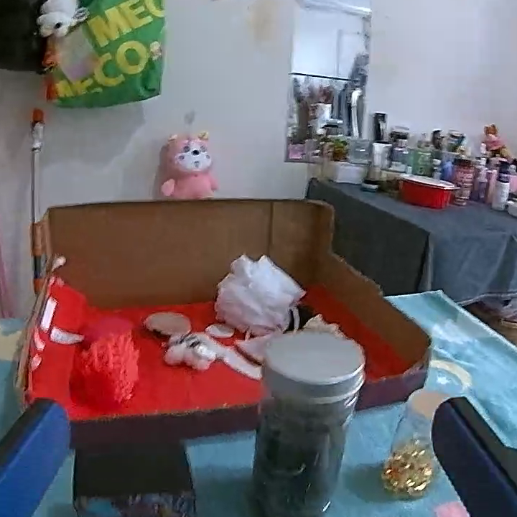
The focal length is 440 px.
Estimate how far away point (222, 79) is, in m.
1.323
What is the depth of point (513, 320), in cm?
132.0
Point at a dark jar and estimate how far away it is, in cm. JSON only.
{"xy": [314, 371], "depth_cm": 22.8}
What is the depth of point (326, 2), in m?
1.308
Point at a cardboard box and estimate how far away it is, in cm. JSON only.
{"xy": [138, 258], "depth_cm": 53.8}
